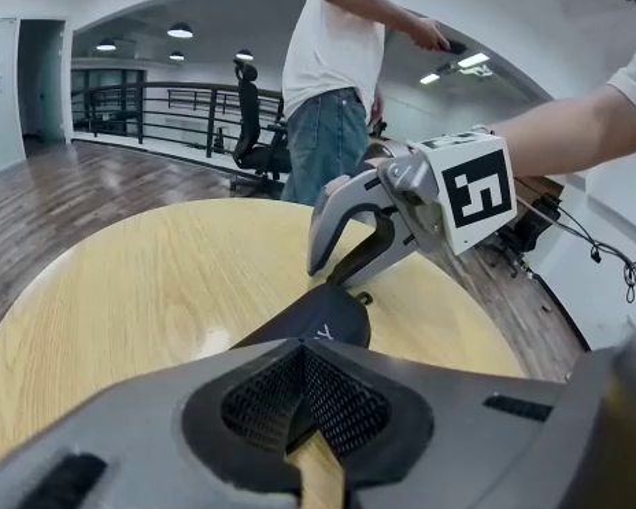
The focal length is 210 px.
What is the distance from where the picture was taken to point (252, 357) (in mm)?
84

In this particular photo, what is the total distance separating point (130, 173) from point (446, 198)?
2.709 meters

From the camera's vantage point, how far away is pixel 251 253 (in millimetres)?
243

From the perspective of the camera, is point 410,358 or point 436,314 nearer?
point 410,358

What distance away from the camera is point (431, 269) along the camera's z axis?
13.46 inches

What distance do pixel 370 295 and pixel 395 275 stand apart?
7.1 cm

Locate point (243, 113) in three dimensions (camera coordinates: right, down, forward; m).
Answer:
(-0.554, -1.069, 1.300)

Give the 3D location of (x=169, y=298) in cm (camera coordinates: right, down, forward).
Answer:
(-13.5, 4.3, 16.2)

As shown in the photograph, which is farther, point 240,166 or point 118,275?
point 240,166

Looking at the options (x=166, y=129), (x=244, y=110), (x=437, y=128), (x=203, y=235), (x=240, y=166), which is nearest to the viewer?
(x=203, y=235)

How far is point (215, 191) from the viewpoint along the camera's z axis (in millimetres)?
1761

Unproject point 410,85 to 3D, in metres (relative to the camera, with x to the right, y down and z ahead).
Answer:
(2.312, -3.972, 3.874)

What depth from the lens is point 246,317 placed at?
0.581 feet

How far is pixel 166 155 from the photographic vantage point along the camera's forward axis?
2.119 m

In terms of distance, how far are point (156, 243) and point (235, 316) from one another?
13.5 cm

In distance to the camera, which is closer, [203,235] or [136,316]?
[136,316]

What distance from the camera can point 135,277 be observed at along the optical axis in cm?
16.0

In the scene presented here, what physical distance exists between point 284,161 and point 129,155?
2377 mm

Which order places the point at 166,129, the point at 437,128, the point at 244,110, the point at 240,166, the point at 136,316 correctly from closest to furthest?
the point at 136,316 → the point at 244,110 → the point at 240,166 → the point at 166,129 → the point at 437,128

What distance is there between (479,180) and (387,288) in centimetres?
17.3

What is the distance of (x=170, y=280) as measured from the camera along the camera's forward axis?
0.574 ft

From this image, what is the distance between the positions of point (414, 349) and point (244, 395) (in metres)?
0.197

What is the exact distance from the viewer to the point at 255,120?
138.8 centimetres
